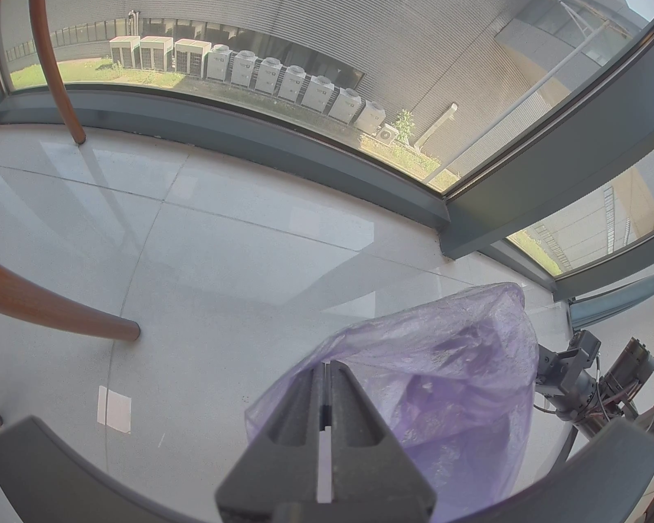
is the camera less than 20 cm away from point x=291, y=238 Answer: No
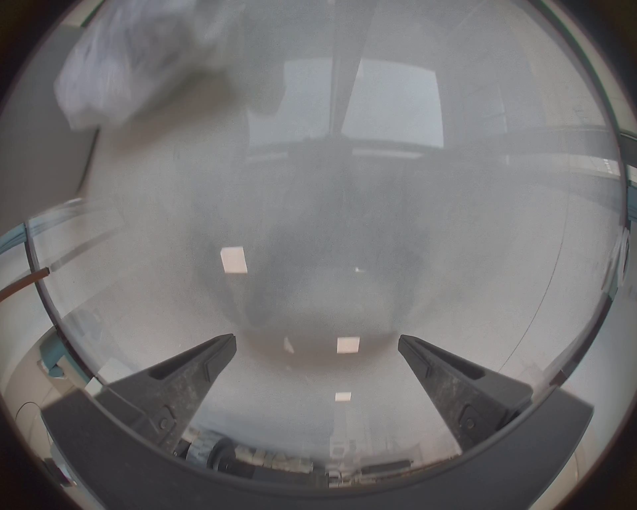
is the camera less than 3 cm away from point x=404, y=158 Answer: No
